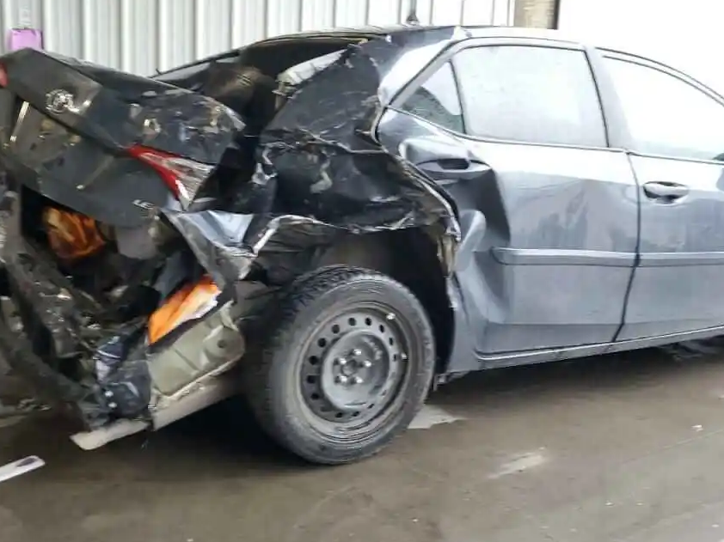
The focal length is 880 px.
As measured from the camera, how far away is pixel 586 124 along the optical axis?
349cm

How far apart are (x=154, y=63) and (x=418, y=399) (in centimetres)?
592

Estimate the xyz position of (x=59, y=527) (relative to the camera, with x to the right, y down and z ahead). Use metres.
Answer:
(-0.89, 0.76, 2.64)

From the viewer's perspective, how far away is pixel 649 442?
345cm

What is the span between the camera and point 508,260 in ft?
10.8

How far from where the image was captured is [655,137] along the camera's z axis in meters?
3.69

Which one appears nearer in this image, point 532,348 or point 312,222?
point 312,222

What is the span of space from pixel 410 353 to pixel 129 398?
99cm

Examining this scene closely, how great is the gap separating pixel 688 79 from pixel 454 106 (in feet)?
4.38

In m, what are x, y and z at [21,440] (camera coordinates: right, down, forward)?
(-1.23, 0.61, 3.22)

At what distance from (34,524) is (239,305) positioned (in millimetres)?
901

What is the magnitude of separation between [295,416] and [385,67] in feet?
4.08

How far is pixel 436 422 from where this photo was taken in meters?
3.57

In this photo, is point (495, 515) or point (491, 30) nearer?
point (495, 515)

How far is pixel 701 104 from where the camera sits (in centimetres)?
391

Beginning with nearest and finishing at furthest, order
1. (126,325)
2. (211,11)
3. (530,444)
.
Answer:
(126,325), (530,444), (211,11)

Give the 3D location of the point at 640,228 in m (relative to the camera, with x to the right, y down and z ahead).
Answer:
(1.15, -0.17, 3.58)

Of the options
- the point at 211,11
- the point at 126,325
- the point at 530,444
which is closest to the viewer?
the point at 126,325

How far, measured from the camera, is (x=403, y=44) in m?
3.17

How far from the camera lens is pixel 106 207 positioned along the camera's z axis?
2597 mm

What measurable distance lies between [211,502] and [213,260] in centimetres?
79

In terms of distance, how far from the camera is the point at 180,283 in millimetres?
2729

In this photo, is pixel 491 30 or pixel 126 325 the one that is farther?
pixel 491 30
